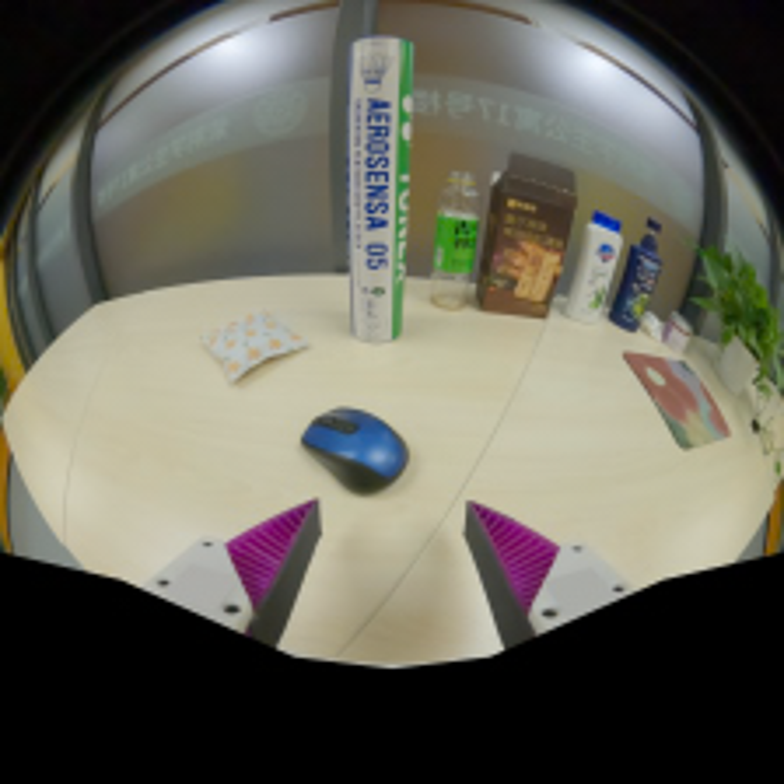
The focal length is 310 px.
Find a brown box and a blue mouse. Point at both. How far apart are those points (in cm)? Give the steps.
Brown box: pixel (530, 239), depth ≈ 36.2 cm
Blue mouse: pixel (351, 446), depth ≈ 22.6 cm
Difference in the image plane ≈ 33.9 cm
Depth difference = 36.2 − 22.6 = 13.6 cm
Straight-line distance = √(difference in the image plane² + depth difference²) = √(33.9² + 13.6²) = 36.5 cm
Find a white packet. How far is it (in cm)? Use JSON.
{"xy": [250, 344], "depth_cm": 33.0}
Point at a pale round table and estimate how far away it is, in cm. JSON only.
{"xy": [141, 404], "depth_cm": 28.8}
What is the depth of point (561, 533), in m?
0.200
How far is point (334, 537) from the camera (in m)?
0.203
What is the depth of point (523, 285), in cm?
41.2
